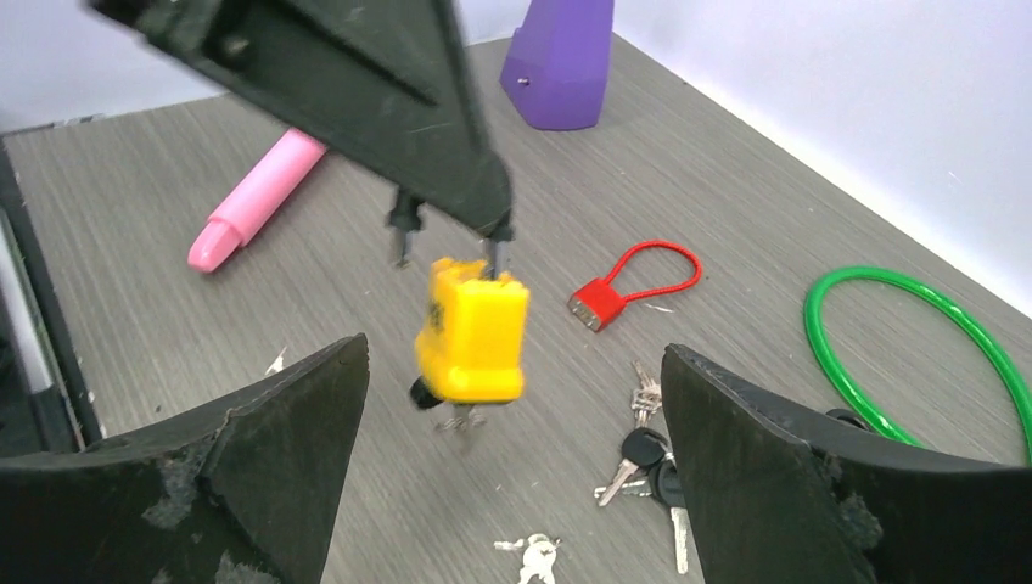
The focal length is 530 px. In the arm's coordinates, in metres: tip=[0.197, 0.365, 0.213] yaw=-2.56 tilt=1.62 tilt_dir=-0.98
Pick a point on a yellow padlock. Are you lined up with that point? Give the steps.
Yellow padlock: at (471, 335)
Where the gripper would land if it went straight down: (502, 376)
Offset right in the picture ≈ -0.011 m
Offset up in the picture ≈ 0.006 m
Picture right, in the arm's axes = (cos(yaw), sin(yaw)) = (cos(-2.56), sin(-2.56)) = (-0.836, -0.549)
Picture up, in the arm's axes = (-sin(yaw), cos(yaw)) = (0.549, -0.836)
Move = offset right × picture right + offset up × picture up = -0.011 × (-0.836, -0.549) + 0.006 × (0.549, -0.836) = (0.012, 0.001) m
Target = tip + move = (0.197, 0.365) + (0.012, 0.001) = (0.209, 0.366) m
Distance to move = √(0.012² + 0.001²) = 0.012 m
Lined up (within 0.02 m)? 0.012 < 0.02, so yes
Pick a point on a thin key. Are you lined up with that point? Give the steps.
Thin key: at (643, 449)
Where the gripper would land if it went straight down: (502, 376)
Offset right in the picture ≈ 0.112 m
Offset up in the picture ≈ 0.068 m, after correcting for the viewing angle (in raw pixels, the point is below the landing spot)
Picture right, in the arm's axes = (cos(yaw), sin(yaw)) = (cos(-2.56), sin(-2.56)) = (-0.836, -0.549)
Picture up, in the arm's axes = (-sin(yaw), cos(yaw)) = (0.549, -0.836)
Move = offset right × picture right + offset up × picture up = 0.112 × (-0.836, -0.549) + 0.068 × (0.549, -0.836) = (-0.056, -0.118) m
Target = tip + move = (0.197, 0.365) + (-0.056, -0.118) = (0.141, 0.247) m
Distance to move = √((-0.056)² + (-0.118)²) = 0.131 m
Lined up (within 0.02 m)? 0.131 ≥ 0.02, so no
